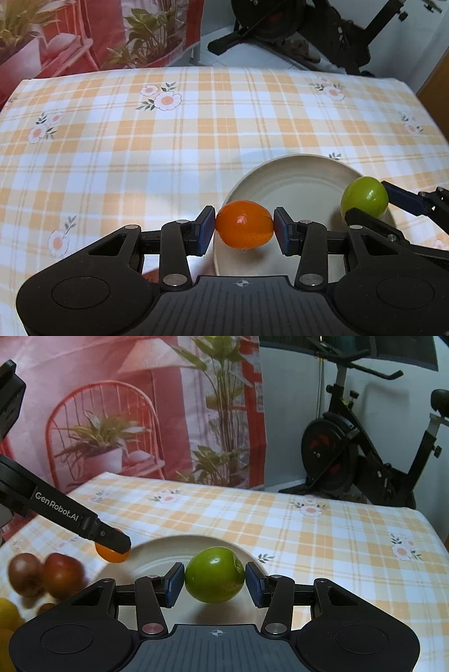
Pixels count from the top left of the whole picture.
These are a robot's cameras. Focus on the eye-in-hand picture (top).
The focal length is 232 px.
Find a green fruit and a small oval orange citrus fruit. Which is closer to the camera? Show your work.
Green fruit: pixel (365, 198), depth: about 17.2 cm
Small oval orange citrus fruit: pixel (244, 229), depth: about 14.6 cm
Compare the depths: 14.6 < 17.2
Closer: small oval orange citrus fruit
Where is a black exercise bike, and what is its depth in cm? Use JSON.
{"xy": [297, 18], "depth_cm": 100.0}
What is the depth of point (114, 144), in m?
0.249
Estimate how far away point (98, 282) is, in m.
0.051
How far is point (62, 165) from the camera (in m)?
0.221
